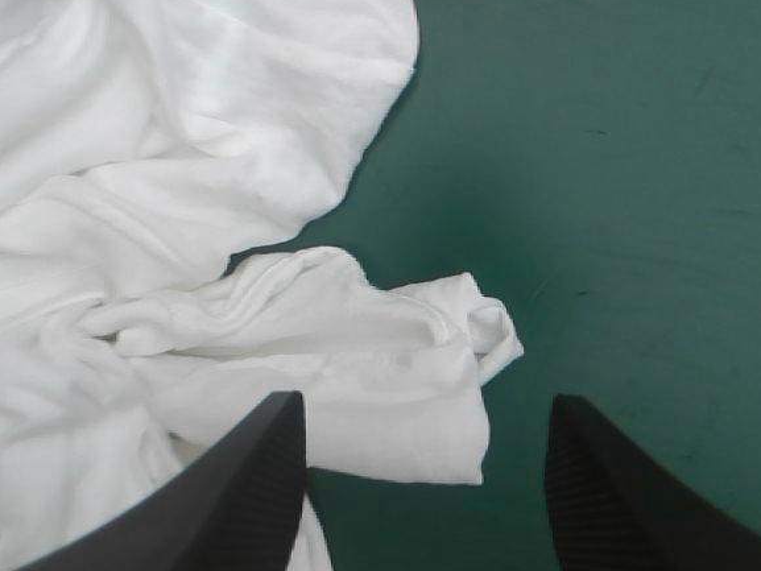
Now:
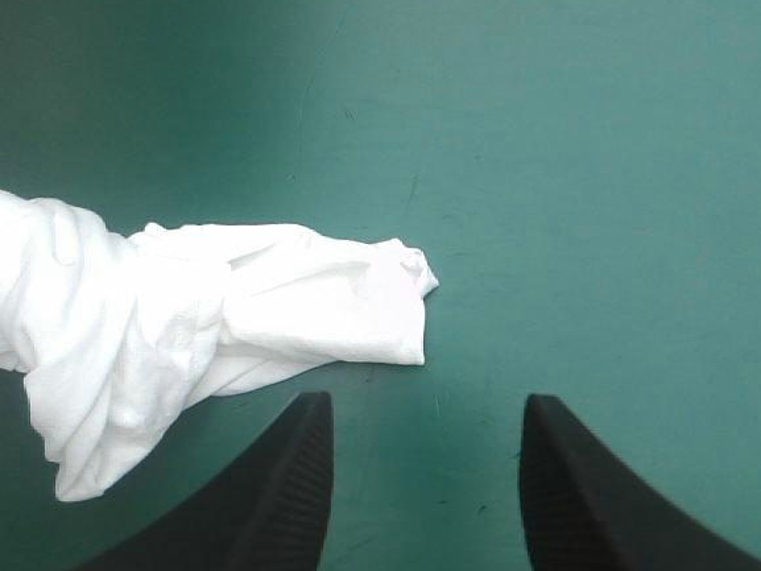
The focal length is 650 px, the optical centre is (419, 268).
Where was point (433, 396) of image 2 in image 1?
[628, 404]
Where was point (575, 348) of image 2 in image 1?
out of view
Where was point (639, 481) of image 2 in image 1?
on the gripper
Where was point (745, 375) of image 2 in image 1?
out of view
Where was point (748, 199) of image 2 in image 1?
out of view
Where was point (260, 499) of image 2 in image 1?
on the gripper
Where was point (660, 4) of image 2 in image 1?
out of view
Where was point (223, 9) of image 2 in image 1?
out of view
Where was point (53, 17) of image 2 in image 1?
out of view
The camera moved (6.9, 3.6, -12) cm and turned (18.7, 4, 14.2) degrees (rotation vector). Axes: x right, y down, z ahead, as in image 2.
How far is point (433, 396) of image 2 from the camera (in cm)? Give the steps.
In image 1: (628, 404)
Lens distortion: small
With the camera's turn undone = (628, 404) rotated by (-18.7, -4, -14.2) degrees = (658, 583)
Shift in x = 658 - 433 = 225 px
Pixels from centre = 658 - 419 = 239 px
Depth = (focal length × move right - pixels from centre × move ahead) / shift = (650 × 6.9 - 239 × (-12)) / 225 = (4485 - (-2868)) / 225 = 7353 / 225 = 32.7 cm
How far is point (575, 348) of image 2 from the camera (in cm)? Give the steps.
In image 1: out of view, so can't triangulate
Depth ≈ 33.3 cm
